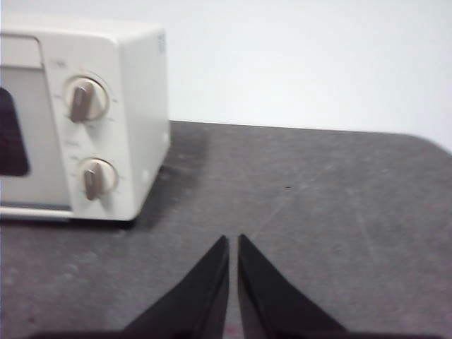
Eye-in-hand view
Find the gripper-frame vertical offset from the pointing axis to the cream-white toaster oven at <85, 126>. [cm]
Up: 0.4 centimeters.
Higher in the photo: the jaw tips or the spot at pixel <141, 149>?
The spot at pixel <141, 149>.
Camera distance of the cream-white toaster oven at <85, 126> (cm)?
28.4 centimeters.
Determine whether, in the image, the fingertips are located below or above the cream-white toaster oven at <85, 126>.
Below.
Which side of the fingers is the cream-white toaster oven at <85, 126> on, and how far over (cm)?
Left: 13.0 centimeters.
